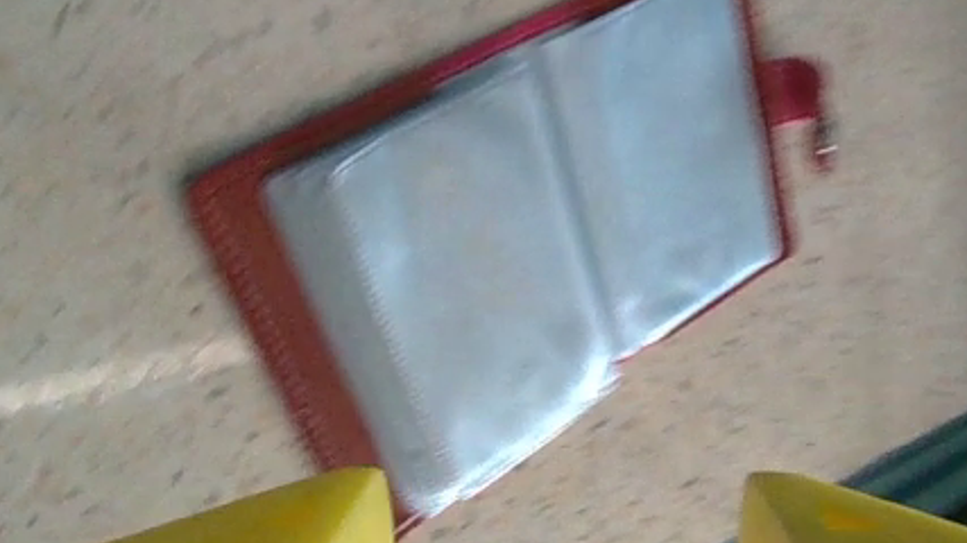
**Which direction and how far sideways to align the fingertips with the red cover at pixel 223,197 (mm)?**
69 mm left

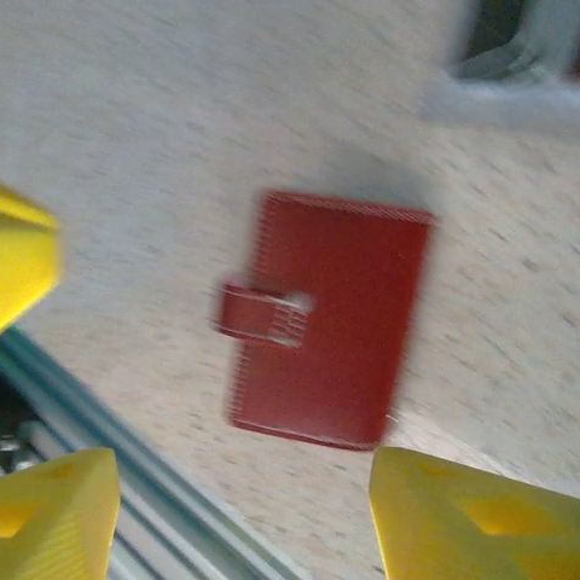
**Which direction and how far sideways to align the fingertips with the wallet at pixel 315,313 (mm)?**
31 mm right

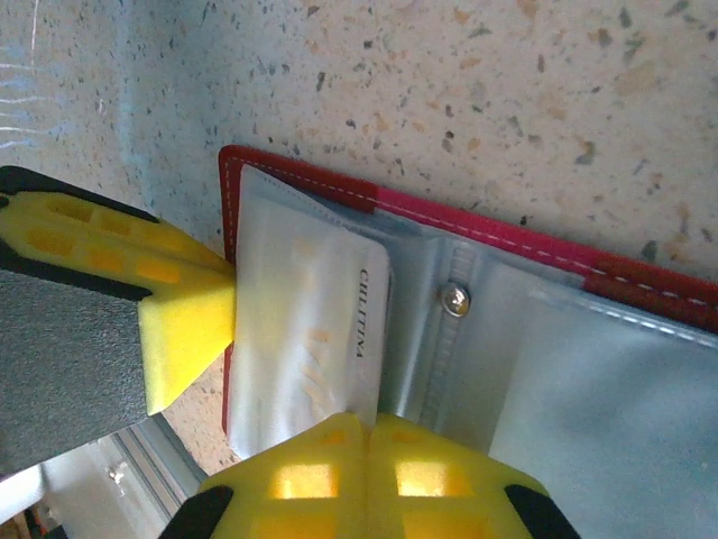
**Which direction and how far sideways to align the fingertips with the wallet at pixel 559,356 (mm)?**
31 mm right

